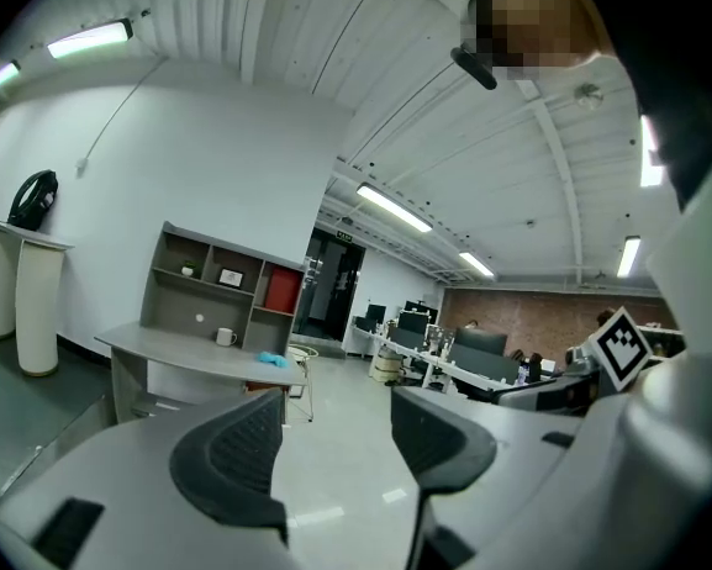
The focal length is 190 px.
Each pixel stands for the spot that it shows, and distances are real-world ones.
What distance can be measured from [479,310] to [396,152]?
4.540m

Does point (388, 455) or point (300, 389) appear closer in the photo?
point (388, 455)

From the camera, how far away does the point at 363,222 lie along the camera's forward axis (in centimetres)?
337.6

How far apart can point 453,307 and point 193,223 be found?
596.4 centimetres

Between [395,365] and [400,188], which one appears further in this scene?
[395,365]

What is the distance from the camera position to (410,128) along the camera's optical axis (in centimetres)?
154.2

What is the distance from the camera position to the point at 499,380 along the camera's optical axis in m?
1.526

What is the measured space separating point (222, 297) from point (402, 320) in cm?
266.0

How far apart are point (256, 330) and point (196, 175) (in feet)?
3.631

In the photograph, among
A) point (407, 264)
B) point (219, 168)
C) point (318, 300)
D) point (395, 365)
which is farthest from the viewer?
point (407, 264)

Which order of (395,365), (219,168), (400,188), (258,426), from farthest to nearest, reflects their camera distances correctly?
(395,365)
(400,188)
(219,168)
(258,426)

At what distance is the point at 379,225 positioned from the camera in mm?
3345

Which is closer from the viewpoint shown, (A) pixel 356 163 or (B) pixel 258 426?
(B) pixel 258 426

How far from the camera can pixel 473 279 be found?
476.9 centimetres

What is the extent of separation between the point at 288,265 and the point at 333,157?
1.006 meters

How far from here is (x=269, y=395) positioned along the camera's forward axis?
75 millimetres

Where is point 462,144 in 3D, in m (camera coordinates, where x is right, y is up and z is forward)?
(1.087, 1.425, 1.526)

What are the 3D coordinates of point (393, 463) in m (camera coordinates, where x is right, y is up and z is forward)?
(0.326, -1.421, 1.113)

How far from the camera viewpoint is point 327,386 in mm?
2373

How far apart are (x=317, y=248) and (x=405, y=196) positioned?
2.250 meters

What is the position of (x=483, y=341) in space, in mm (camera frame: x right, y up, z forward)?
(1453, -616, 1851)

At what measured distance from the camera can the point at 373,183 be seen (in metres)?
2.422

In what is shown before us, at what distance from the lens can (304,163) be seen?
1241mm
